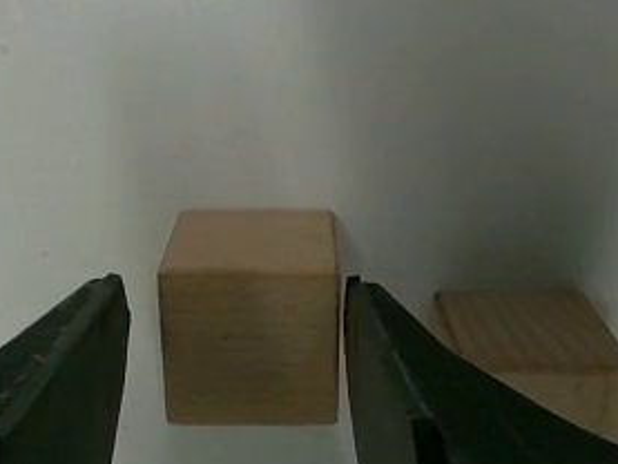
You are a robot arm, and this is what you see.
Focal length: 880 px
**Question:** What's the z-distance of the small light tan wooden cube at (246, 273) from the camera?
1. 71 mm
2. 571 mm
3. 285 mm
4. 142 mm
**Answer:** 4

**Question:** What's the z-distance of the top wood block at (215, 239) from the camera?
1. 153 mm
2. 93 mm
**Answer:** 1

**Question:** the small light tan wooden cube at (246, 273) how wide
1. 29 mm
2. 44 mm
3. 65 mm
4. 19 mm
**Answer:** 1

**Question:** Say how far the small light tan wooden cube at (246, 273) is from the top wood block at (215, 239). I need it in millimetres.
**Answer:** 13 mm

